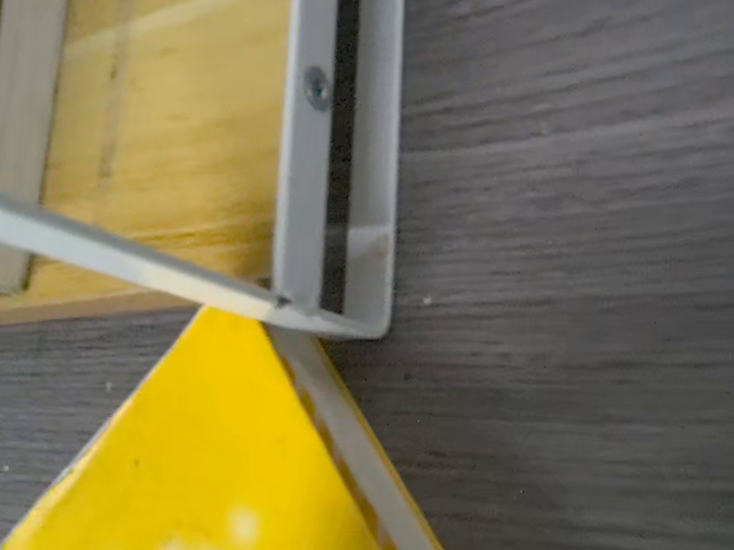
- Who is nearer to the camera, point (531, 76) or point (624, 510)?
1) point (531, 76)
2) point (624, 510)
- 2
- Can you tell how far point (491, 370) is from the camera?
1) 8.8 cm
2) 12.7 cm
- 2
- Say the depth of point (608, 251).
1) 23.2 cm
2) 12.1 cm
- 2
